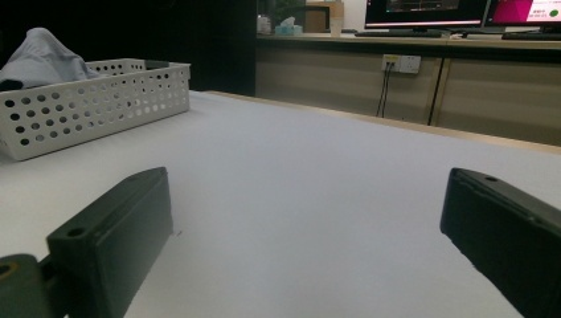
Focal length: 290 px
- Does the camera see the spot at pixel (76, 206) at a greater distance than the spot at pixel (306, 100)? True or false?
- false
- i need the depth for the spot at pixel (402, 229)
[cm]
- about 23.3 cm
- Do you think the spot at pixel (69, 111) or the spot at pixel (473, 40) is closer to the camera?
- the spot at pixel (69, 111)
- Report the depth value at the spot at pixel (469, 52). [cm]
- about 121.4 cm
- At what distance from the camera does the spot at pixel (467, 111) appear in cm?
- about 129.9 cm
